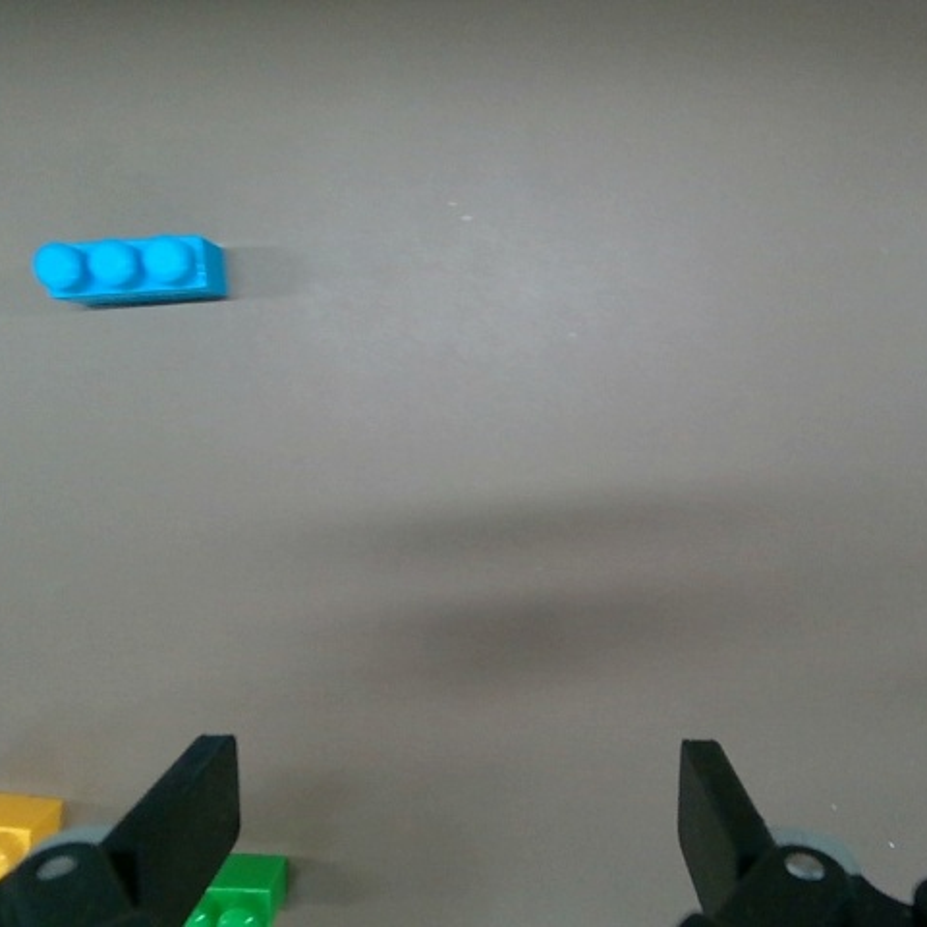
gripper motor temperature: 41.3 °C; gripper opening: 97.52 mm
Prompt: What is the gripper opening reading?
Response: 97.52 mm

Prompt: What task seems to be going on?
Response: Picking up or sorting toy bricks

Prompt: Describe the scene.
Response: A plain grey surface holds a few colourful toy bricks: a blue one at the upper left, with a yellow one and a green one partly in view at the lower left. Two black gripper fingers reach in from the bottom corners. Soft shadows fall across the middle of the surface.

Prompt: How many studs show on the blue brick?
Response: Three studs are visible on the blue brick.

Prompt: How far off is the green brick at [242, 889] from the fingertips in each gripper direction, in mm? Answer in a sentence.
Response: The fingertips need to go 170 mm to the left, 246 mm down and 312 mm forward.

